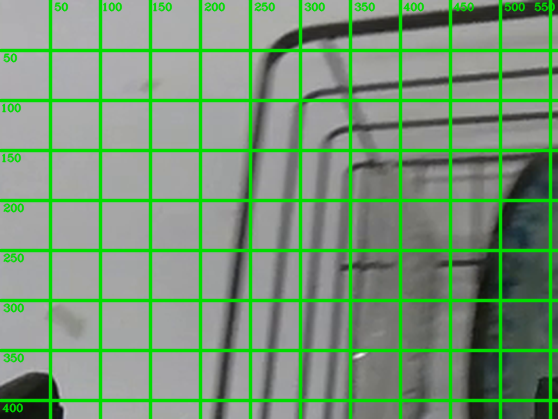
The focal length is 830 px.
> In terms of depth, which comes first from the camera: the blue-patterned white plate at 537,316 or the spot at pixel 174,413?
The blue-patterned white plate at 537,316.
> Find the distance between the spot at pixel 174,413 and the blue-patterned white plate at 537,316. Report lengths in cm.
About 20.6 centimeters.
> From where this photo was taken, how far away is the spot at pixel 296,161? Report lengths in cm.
About 50.0 centimeters.
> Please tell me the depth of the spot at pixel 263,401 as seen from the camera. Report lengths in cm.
About 43.4 centimeters.
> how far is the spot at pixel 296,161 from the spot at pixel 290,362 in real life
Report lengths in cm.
About 12.5 centimeters.
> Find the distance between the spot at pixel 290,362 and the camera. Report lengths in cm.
About 44.0 centimeters.
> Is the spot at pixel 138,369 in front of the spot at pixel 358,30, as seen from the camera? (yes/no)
No.
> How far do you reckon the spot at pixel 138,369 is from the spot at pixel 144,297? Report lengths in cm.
About 4.4 centimeters.
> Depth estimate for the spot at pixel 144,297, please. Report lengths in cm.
About 48.8 centimeters.
